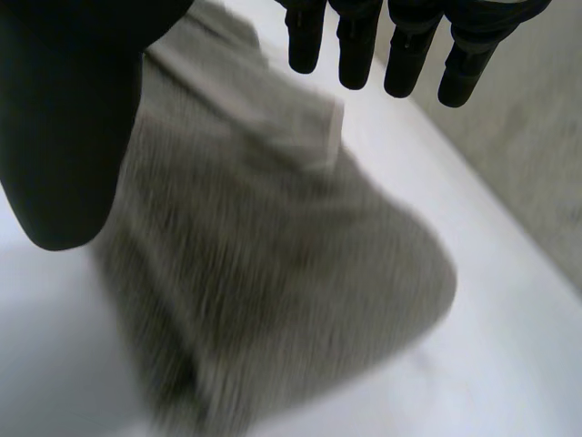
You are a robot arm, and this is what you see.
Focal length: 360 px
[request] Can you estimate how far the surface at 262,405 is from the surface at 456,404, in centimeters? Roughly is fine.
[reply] 14
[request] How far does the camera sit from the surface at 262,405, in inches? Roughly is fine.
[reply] 6
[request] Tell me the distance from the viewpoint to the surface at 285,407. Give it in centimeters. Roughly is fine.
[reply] 15
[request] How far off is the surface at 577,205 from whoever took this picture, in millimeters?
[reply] 559
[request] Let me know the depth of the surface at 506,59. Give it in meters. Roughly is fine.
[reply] 0.62
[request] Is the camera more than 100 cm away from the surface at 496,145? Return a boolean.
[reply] false
